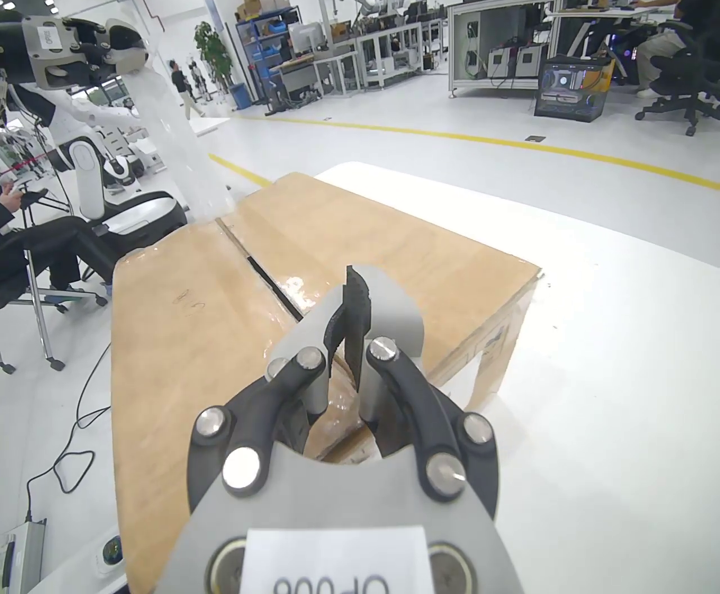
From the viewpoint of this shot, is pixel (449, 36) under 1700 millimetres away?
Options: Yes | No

No

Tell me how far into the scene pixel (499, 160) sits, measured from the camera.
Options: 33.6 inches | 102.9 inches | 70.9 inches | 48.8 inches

70.9 inches

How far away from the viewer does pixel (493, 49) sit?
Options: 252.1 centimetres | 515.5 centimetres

252.1 centimetres

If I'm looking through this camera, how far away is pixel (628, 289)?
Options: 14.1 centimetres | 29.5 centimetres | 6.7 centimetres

29.5 centimetres

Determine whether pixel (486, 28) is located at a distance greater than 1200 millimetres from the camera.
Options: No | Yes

Yes

